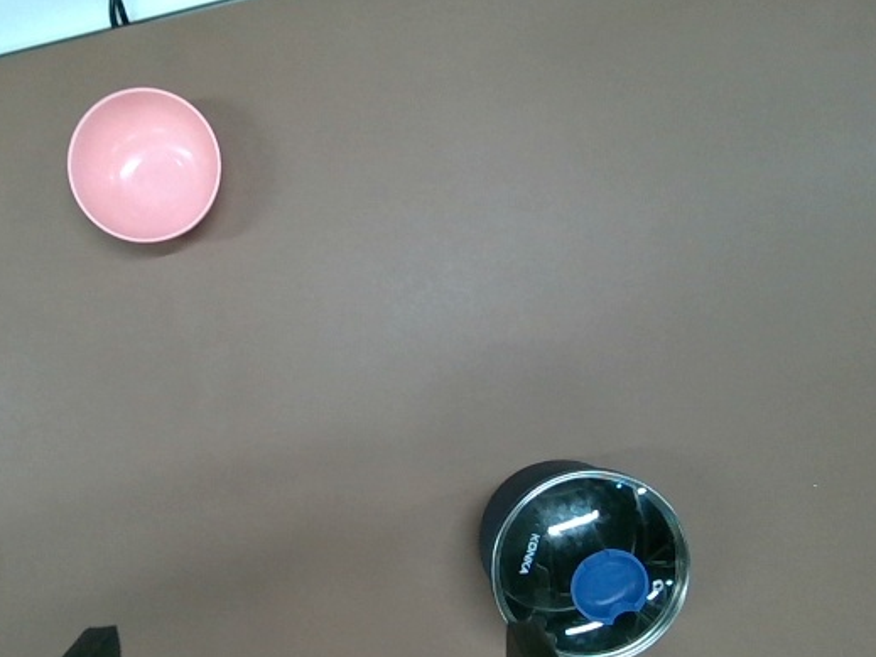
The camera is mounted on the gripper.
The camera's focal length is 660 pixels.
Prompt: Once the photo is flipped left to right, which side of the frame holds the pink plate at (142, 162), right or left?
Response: Right.

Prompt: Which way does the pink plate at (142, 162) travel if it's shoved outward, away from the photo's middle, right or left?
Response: Left.

